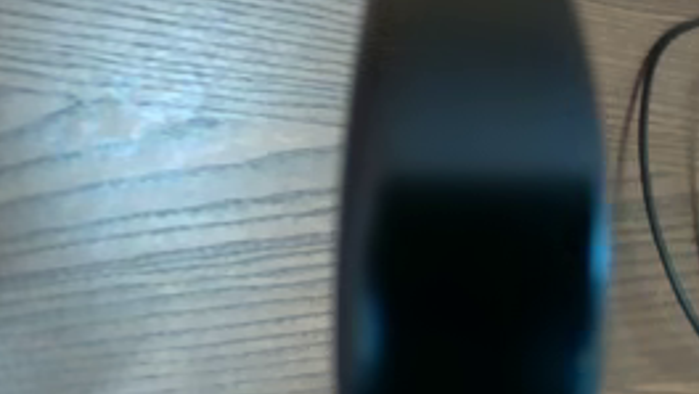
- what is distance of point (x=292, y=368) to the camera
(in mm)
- About 378 mm
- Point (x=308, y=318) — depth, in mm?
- About 380 mm
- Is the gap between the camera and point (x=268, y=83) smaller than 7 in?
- No
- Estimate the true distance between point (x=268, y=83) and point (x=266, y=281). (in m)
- About 0.084 m
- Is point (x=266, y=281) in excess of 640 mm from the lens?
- No
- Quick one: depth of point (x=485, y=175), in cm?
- About 4.4 cm
